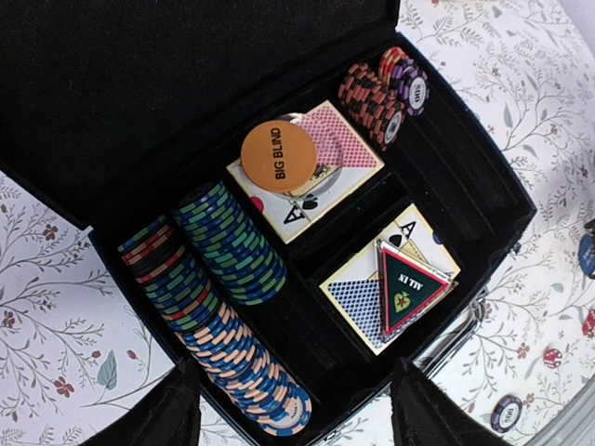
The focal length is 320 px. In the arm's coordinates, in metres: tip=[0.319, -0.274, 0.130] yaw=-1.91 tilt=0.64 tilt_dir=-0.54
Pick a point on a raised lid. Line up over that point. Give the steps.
Raised lid: at (187, 75)
Spot straight below the gripper: (272, 327)
Error right in the picture ~ -0.055 m
Error up in the picture ~ 0.146 m
Picture right, in the arm's axes = (cos(yaw), sin(yaw)) = (cos(-1.91), sin(-1.91)) = (-0.333, -0.943)
Picture up, in the arm's axes = (-sin(yaw), cos(yaw)) = (0.943, -0.333)
Move = error right * picture right + error up * picture up = -0.055 * (-0.333, -0.943) + 0.146 * (0.943, -0.333) = (0.156, 0.003) m
Target = tip + move = (0.319, -0.274) + (0.156, 0.003) = (0.475, -0.271) m
Length of the move = sqrt(0.156**2 + 0.003**2) = 0.156 m
Lined up to begin with (within 0.02 m)? 0.156 >= 0.02, so no
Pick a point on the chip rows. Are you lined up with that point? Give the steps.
Chip rows: at (224, 308)
Spot straight below the gripper: (272, 327)
Error right in the picture ~ -0.029 m
Error up in the picture ~ 0.014 m
Picture right, in the arm's axes = (cos(yaw), sin(yaw)) = (cos(-1.91), sin(-1.91)) = (-0.333, -0.943)
Picture up, in the arm's axes = (-sin(yaw), cos(yaw)) = (0.943, -0.333)
Move = error right * picture right + error up * picture up = -0.029 * (-0.333, -0.943) + 0.014 * (0.943, -0.333) = (0.023, 0.023) m
Target = tip + move = (0.319, -0.274) + (0.023, 0.023) = (0.342, -0.251) m
Length of the move = sqrt(0.023**2 + 0.023**2) = 0.033 m
Lined up (within 0.02 m)? 0.033 >= 0.02, so no
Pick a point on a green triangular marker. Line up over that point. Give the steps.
Green triangular marker: at (409, 289)
Spot straight below the gripper: (272, 327)
Error right in the picture ~ 0.092 m
Error up in the picture ~ 0.023 m
Picture right, in the arm's axes = (cos(yaw), sin(yaw)) = (cos(-1.91), sin(-1.91)) = (-0.333, -0.943)
Picture up, in the arm's axes = (-sin(yaw), cos(yaw)) = (0.943, -0.333)
Move = error right * picture right + error up * picture up = 0.092 * (-0.333, -0.943) + 0.023 * (0.943, -0.333) = (-0.009, -0.094) m
Target = tip + move = (0.319, -0.274) + (-0.009, -0.094) = (0.310, -0.368) m
Length of the move = sqrt((-0.009)**2 + (-0.094)**2) = 0.094 m
Lined up to begin with (within 0.02 m)? 0.094 >= 0.02, so no
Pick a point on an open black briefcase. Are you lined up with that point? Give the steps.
Open black briefcase: at (483, 199)
Spot straight below the gripper: (272, 327)
Error right in the picture ~ 0.181 m
Error up in the picture ~ 0.094 m
Picture right, in the arm's axes = (cos(yaw), sin(yaw)) = (cos(-1.91), sin(-1.91)) = (-0.333, -0.943)
Picture up, in the arm's axes = (-sin(yaw), cos(yaw)) = (0.943, -0.333)
Move = error right * picture right + error up * picture up = 0.181 * (-0.333, -0.943) + 0.094 * (0.943, -0.333) = (0.028, -0.202) m
Target = tip + move = (0.319, -0.274) + (0.028, -0.202) = (0.347, -0.476) m
Length of the move = sqrt(0.028**2 + (-0.202)**2) = 0.204 m
Lined up (within 0.02 m)? 0.204 >= 0.02, so no
